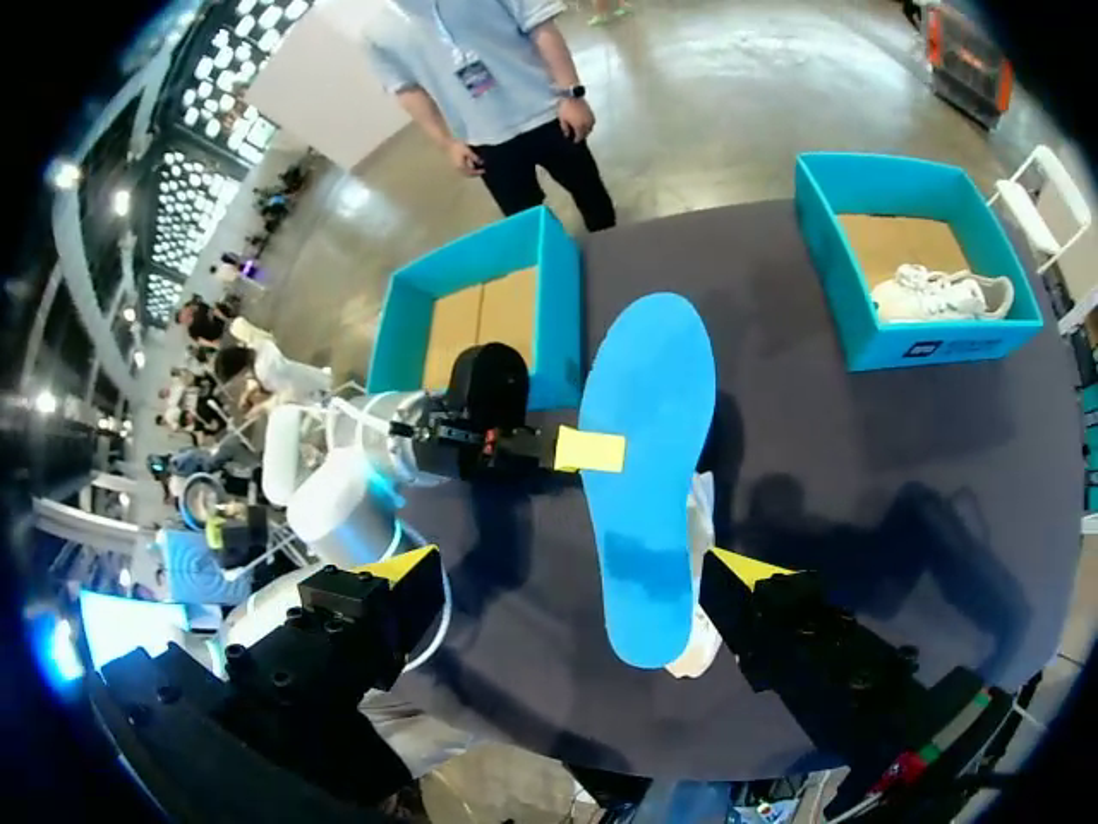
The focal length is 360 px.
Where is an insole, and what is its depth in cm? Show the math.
Pixel: (649, 393)
Opposite edges: (581, 472), (691, 484)
Size in pixels = √((691 − 581)² + (484 − 472)²) = 111 px
Real size ≈ 6.8 cm
Distance = focal length × real size ÷ size in pixels = 360 × 6.8 ÷ 111 = 22.1 cm
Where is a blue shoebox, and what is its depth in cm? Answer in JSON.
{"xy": [836, 181], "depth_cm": 35.5}
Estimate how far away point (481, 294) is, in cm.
69.7
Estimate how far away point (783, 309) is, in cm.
45.3
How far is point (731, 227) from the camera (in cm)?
50.8
